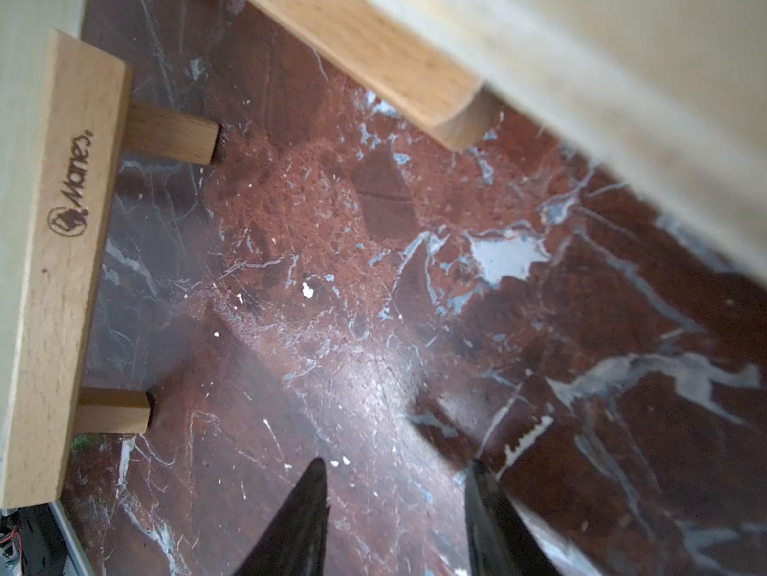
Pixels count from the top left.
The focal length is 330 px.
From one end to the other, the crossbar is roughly seven inches.
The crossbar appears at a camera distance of five inches.
